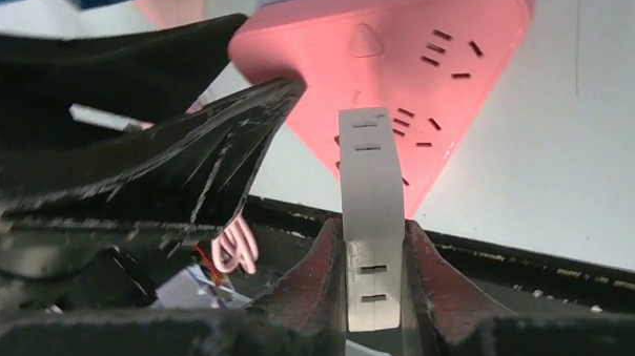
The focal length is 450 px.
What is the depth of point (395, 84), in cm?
19.6
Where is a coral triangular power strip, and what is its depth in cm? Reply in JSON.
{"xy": [402, 43], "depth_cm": 18.2}
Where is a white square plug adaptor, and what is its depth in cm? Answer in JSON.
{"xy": [373, 222], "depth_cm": 12.0}
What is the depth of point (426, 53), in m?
0.18
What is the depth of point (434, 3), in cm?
16.8
